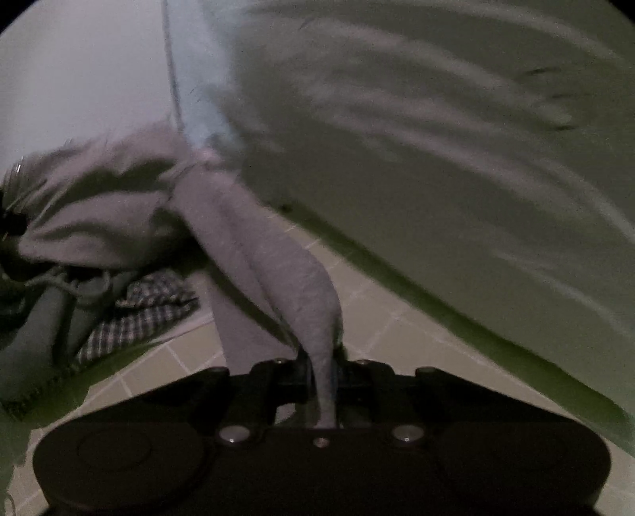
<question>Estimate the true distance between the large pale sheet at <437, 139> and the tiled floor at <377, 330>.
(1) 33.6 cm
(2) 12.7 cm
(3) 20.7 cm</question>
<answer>2</answer>
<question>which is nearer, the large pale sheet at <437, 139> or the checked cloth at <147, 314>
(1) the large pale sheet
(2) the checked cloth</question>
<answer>1</answer>
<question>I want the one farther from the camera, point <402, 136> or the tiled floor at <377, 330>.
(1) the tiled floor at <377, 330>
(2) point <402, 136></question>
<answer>1</answer>
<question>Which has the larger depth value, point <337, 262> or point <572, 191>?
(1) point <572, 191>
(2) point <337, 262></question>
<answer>2</answer>
